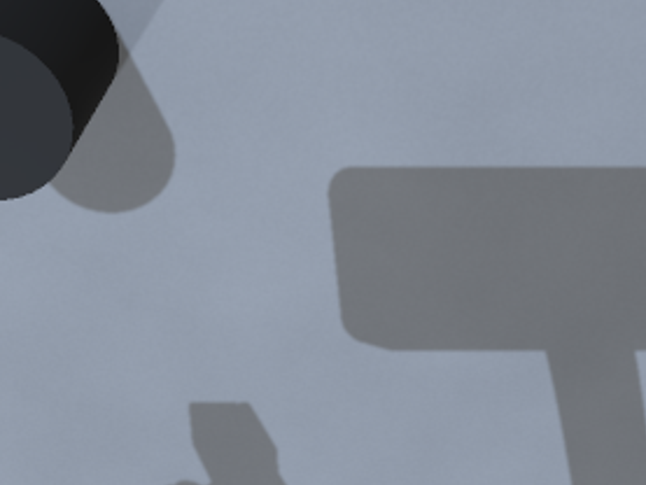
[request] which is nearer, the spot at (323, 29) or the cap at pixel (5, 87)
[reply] The cap at pixel (5, 87)
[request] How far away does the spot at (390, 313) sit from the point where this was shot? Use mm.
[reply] 158mm
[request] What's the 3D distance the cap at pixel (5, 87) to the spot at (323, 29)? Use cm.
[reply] 4.8cm
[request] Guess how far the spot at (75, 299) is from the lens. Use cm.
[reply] 15.6cm
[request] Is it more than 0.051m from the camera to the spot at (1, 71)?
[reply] Yes
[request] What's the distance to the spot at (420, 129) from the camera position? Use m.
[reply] 0.141m
